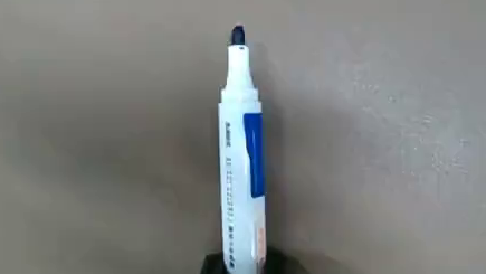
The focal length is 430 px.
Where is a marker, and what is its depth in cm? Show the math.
Location: (240, 106)
Edge pixels: (222, 208), (264, 206)
Span in pixels = sqrt((264 - 222)^2 + (208 - 206)^2) = 42 px
Real span ≈ 1.3 cm
Depth = focal length * real span / span in pixels = 430 * 1.3 / 42 = 13.3 cm
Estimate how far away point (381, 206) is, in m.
0.155
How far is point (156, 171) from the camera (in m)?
0.159
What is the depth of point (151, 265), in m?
0.158
